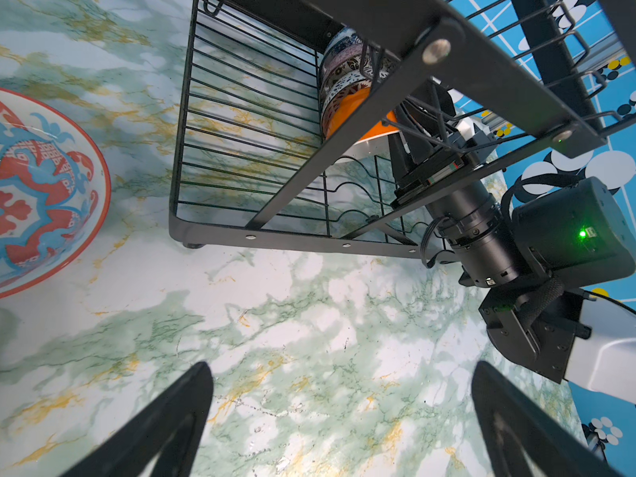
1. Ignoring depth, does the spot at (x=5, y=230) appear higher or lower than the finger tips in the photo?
The spot at (x=5, y=230) is higher in the photo.
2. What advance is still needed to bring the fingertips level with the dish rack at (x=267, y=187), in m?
0.229 metres forward.
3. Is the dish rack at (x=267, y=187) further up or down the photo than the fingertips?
The dish rack at (x=267, y=187) is further up in the photo.
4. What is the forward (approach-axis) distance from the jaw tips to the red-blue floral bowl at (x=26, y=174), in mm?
125 millimetres along the approach axis.
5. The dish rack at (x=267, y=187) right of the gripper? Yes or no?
No
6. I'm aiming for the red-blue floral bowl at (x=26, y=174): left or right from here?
Easy: left.
